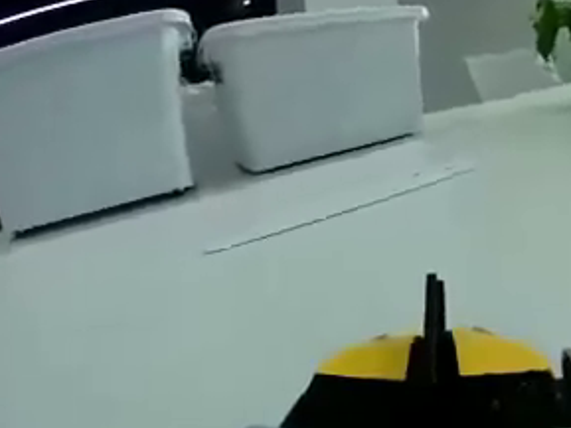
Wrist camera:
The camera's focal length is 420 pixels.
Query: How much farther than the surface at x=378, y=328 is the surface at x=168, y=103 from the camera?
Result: approximately 0.413 m
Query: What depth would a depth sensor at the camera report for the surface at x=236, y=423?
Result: approximately 0.155 m
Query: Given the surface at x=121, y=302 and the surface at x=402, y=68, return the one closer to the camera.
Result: the surface at x=121, y=302
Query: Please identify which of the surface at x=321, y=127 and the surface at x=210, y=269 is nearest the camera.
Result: the surface at x=210, y=269
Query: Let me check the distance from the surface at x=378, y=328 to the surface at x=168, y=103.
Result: approximately 0.516 m
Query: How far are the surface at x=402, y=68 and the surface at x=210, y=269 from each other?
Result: approximately 0.532 m
